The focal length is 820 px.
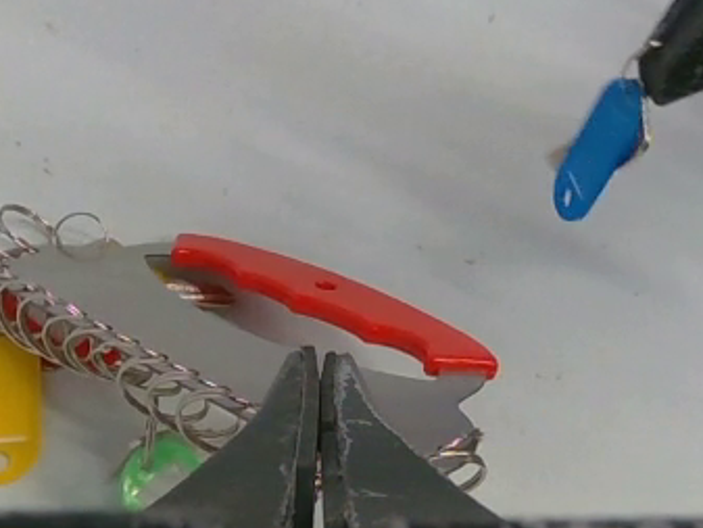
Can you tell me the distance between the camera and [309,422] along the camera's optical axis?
0.349ft

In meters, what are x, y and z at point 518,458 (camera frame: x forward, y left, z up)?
(0.264, -0.054, -0.063)

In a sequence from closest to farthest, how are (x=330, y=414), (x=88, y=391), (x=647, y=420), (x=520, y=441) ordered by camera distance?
(x=330, y=414)
(x=88, y=391)
(x=520, y=441)
(x=647, y=420)

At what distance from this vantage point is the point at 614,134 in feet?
0.803

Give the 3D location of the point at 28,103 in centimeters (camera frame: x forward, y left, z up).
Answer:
(29.5, 11.9, 5.9)

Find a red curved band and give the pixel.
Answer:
(332,301)

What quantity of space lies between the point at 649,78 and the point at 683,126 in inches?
7.72

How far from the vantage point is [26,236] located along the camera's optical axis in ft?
0.857

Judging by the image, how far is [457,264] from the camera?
308mm

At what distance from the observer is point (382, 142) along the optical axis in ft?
1.103

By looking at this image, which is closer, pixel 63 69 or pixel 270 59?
pixel 63 69

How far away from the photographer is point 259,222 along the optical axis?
29.2 centimetres

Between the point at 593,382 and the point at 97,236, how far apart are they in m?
0.180

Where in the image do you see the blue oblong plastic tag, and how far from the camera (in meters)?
(599, 149), 0.250 meters

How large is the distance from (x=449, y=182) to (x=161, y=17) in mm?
141

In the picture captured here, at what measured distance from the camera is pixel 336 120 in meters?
0.337

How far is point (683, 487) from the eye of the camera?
276mm

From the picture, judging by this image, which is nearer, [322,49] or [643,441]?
[643,441]

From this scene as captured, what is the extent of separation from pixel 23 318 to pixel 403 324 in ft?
0.331

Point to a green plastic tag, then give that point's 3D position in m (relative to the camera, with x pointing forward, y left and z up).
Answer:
(149, 470), at (0.218, 0.055, -0.056)
